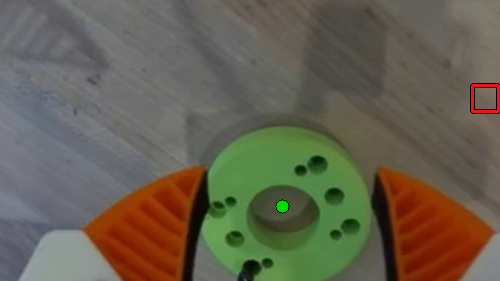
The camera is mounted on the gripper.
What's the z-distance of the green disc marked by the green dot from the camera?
29.1 cm

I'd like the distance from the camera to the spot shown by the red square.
25.9 cm

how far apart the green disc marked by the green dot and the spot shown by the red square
11.9 cm

